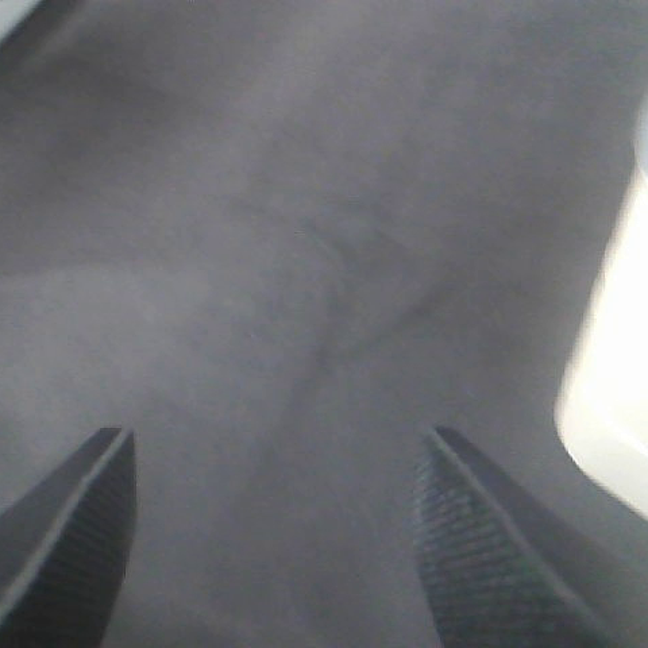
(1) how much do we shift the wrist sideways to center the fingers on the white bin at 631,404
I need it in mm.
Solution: Right 144 mm.
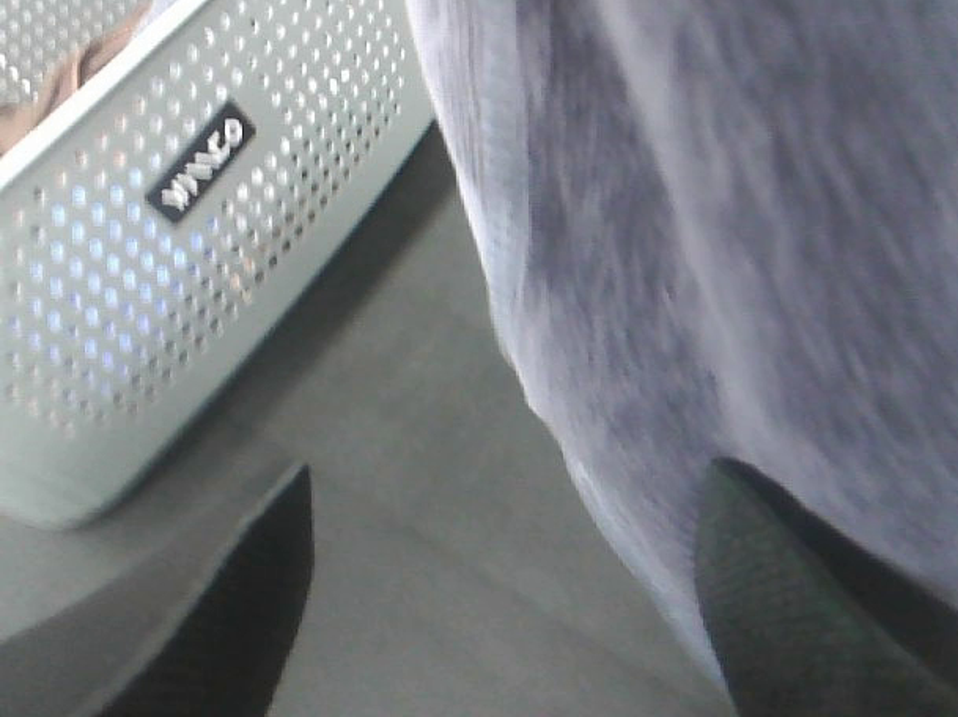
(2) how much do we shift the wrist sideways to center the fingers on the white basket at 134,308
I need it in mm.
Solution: Left 155 mm.
